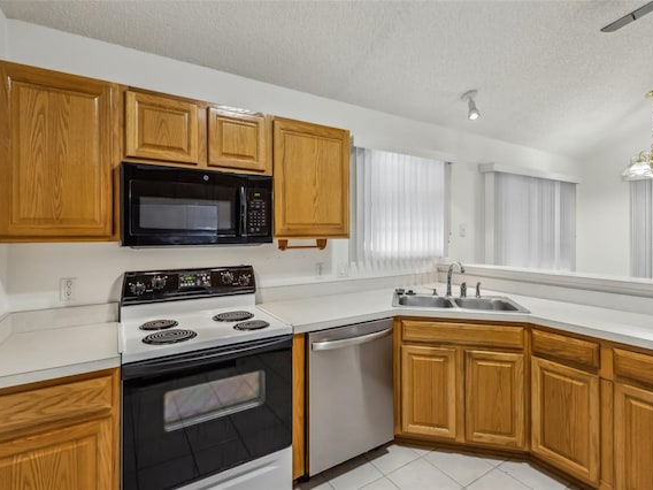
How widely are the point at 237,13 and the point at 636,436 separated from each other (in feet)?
9.31

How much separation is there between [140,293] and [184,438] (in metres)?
0.80

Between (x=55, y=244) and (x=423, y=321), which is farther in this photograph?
(x=423, y=321)

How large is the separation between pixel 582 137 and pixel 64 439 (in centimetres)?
518

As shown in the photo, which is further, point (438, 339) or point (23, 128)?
point (438, 339)

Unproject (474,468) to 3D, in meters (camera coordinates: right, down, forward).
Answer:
(0.87, 1.31, 1.99)

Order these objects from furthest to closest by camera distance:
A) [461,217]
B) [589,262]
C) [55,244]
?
1. [589,262]
2. [461,217]
3. [55,244]

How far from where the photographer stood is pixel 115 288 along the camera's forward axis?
1867 millimetres

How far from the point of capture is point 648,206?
410 cm

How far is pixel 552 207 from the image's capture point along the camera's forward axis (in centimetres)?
413

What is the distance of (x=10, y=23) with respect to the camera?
1658 millimetres

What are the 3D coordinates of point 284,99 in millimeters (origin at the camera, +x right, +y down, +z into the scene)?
(-298, -1036, 2430)

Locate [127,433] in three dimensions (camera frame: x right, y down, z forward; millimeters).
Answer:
(-781, 737, 1340)

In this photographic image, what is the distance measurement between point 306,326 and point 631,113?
163 inches

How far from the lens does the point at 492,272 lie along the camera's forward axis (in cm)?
279

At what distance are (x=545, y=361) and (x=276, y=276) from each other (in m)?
1.70

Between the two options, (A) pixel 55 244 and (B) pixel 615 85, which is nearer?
(A) pixel 55 244

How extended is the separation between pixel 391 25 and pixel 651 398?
230 cm

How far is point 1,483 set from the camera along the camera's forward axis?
1.16 metres

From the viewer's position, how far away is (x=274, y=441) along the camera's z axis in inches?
65.3

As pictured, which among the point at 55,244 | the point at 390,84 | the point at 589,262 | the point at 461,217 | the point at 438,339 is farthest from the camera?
the point at 589,262

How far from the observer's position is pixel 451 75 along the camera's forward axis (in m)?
2.52

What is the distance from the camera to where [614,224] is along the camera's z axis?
170 inches
